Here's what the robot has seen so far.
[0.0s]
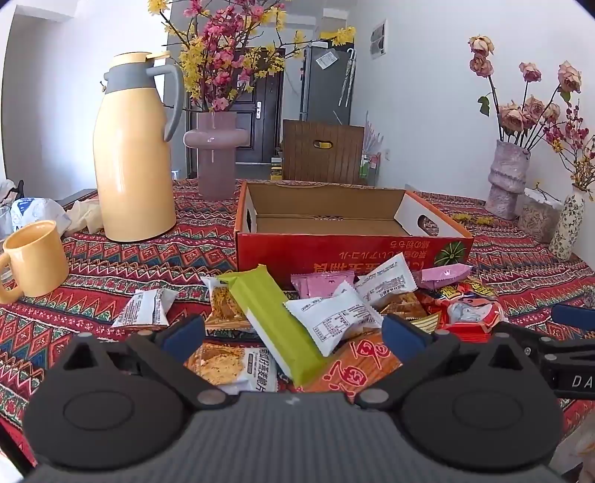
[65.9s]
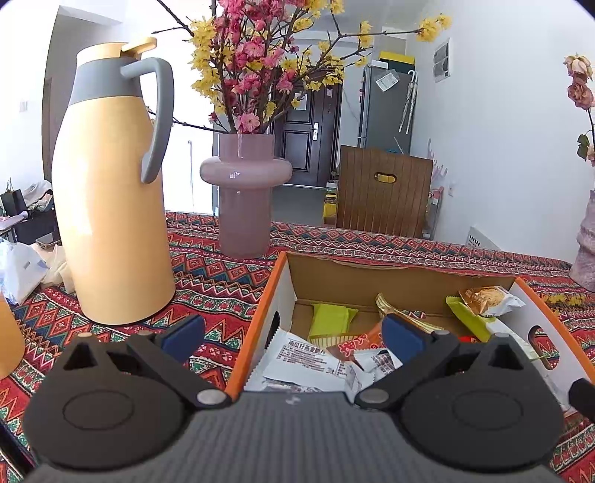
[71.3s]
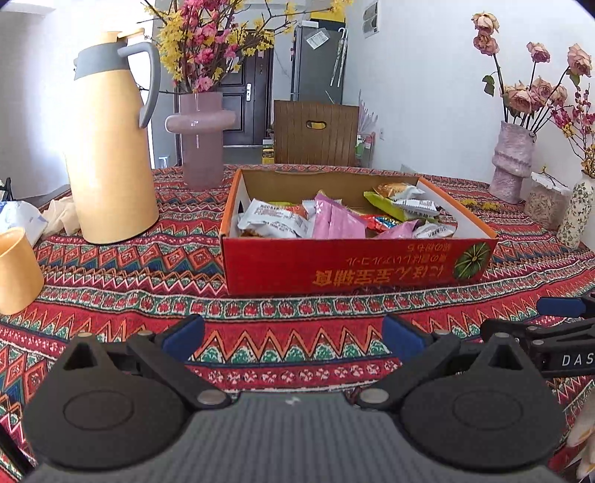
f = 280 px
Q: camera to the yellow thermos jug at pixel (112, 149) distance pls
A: It's about 11 inches away.
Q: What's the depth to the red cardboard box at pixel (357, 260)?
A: Its depth is about 10 inches.
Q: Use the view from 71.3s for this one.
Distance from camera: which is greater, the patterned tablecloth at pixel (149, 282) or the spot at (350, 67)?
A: The spot at (350, 67), it's more distant.
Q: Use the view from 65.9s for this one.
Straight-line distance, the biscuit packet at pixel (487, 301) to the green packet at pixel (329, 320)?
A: My estimate is 7 inches.
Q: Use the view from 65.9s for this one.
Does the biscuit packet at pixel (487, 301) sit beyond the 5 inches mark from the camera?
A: Yes
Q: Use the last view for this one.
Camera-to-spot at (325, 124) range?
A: Roughly 46 inches.
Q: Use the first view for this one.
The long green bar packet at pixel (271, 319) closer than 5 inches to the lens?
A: No
